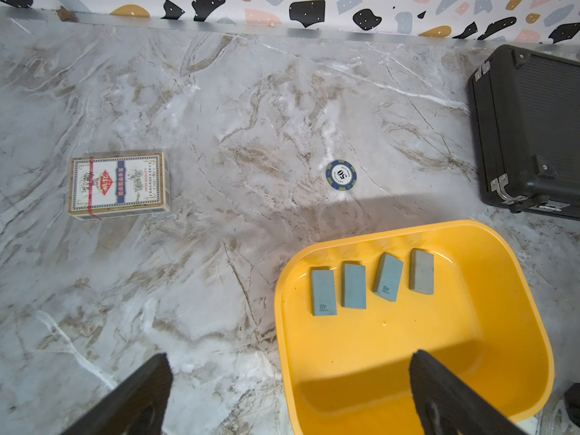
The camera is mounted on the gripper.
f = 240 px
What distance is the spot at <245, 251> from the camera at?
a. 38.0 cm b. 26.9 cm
b.
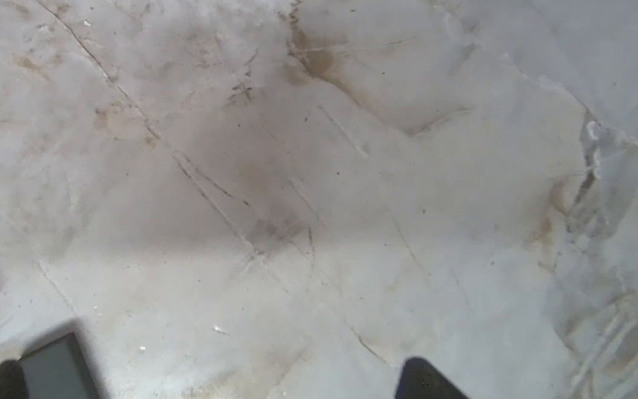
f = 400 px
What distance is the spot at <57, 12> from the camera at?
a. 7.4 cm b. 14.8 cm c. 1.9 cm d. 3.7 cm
b.
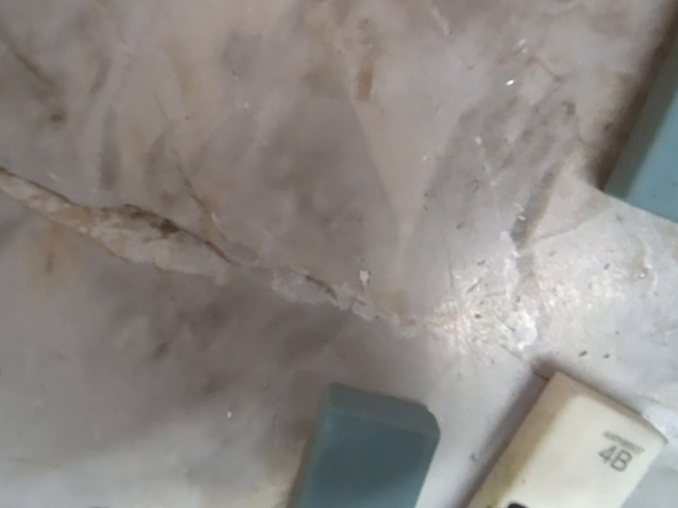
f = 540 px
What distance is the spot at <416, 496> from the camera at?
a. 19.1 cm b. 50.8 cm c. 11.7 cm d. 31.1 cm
c.
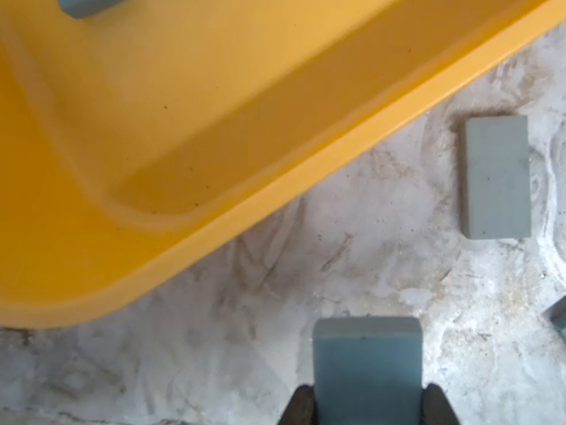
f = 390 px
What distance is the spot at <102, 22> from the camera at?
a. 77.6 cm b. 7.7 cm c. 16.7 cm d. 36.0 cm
c.
